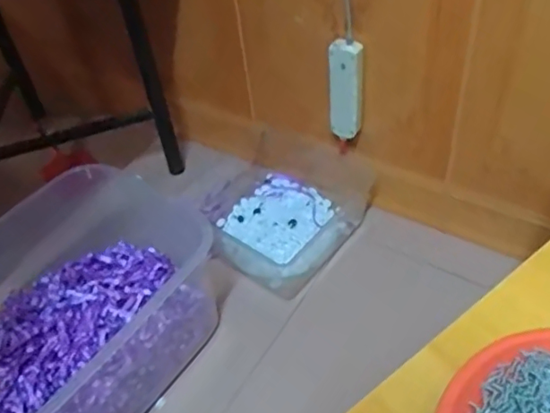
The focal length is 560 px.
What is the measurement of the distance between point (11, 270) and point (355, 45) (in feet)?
2.838

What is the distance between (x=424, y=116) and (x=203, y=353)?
0.596 m

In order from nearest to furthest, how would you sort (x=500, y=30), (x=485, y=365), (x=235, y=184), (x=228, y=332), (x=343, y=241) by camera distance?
(x=485, y=365) < (x=500, y=30) < (x=228, y=332) < (x=343, y=241) < (x=235, y=184)

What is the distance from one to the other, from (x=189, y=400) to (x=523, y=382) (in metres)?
0.716

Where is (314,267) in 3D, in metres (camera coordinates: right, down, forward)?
(0.082, 0.125, 1.158)

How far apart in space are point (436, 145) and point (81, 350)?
72.2 cm

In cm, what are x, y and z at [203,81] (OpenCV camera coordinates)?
(-16.3, -28.7, 129.1)

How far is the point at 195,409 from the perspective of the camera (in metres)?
0.978

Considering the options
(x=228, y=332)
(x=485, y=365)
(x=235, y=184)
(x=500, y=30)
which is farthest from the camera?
(x=235, y=184)

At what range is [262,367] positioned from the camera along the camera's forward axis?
1.031 m

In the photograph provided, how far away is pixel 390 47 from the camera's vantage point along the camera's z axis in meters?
0.950

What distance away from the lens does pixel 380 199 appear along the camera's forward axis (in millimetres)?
1182

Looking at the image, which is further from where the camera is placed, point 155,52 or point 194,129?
point 194,129

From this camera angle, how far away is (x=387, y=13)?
2.962ft

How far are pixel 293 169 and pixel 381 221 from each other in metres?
0.290

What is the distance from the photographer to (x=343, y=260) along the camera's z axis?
116.0cm

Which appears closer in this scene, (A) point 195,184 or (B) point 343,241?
(B) point 343,241

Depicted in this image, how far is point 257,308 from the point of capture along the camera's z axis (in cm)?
110.0

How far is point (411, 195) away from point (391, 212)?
0.058 meters

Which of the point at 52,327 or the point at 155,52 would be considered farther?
the point at 155,52

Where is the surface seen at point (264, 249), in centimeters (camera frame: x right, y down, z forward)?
(-2.2, 9.1, 119.1)

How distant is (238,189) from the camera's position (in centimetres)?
135.3

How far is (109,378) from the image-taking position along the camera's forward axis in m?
0.891
